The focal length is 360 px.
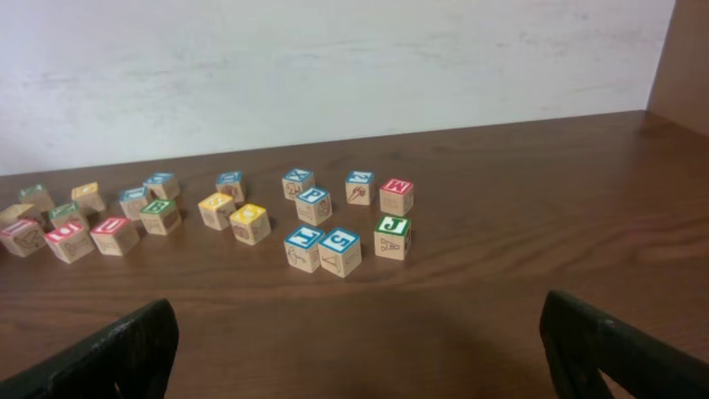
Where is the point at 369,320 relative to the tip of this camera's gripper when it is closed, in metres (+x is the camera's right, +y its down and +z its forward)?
(0.015, 0.066, 0.200)

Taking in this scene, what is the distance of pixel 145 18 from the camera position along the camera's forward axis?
50.3 centimetres

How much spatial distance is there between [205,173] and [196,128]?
0.091 m

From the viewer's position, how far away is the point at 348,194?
0.440 metres

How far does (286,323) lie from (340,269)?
0.223ft

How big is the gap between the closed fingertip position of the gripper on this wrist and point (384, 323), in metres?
0.209

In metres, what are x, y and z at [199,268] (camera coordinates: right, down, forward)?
(-0.154, 0.073, 0.366)

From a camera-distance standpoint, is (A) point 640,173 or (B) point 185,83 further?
(B) point 185,83

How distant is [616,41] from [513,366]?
0.570m

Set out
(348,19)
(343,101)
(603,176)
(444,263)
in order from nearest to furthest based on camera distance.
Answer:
(444,263), (603,176), (348,19), (343,101)

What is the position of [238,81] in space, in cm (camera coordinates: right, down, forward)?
(-17.4, -18.0, 55.6)

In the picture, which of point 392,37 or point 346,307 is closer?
point 346,307

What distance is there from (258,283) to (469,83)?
455 mm

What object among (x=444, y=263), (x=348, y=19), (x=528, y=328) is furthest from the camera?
(x=348, y=19)

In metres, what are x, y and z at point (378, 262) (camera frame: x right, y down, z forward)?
(0.027, 0.063, 0.352)

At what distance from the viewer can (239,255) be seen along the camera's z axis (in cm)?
38.0

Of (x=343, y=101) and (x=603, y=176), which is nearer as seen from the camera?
(x=603, y=176)

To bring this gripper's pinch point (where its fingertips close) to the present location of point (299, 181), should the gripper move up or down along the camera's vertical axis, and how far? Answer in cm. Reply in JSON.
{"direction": "up", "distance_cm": 5.5}

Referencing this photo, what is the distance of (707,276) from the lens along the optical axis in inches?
11.92

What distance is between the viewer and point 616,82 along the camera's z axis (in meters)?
0.596

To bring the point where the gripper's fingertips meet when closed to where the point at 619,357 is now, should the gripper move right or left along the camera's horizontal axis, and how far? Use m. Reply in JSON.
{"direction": "right", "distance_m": 0.051}

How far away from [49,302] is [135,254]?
83 millimetres

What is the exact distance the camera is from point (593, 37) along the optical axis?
55.6 cm

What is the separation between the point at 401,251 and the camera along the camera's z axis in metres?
0.346

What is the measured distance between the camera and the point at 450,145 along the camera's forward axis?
22.18 inches

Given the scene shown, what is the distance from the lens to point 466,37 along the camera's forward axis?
21.46 inches

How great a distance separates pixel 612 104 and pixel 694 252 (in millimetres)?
384
